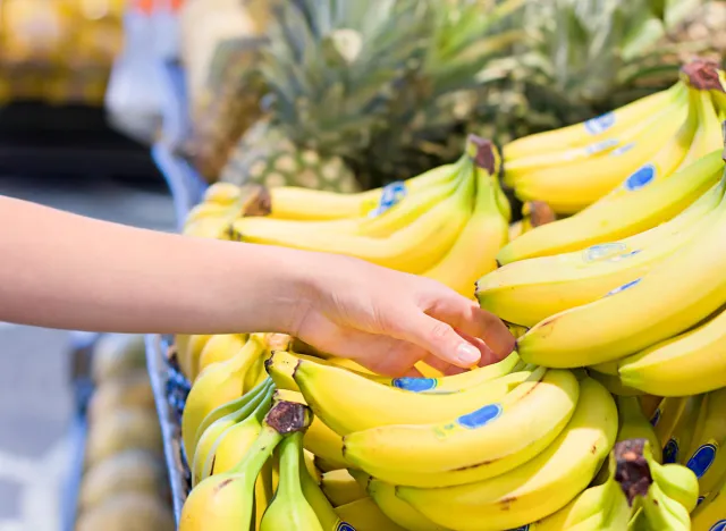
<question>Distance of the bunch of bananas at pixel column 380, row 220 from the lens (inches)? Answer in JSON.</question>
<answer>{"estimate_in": 42.4}</answer>
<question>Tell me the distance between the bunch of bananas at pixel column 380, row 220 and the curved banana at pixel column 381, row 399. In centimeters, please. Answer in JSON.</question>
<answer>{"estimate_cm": 26.2}</answer>
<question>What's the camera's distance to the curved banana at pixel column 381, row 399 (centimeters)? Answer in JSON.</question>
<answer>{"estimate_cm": 84.6}</answer>
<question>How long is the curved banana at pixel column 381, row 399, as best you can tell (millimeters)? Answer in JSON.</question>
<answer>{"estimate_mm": 174}</answer>
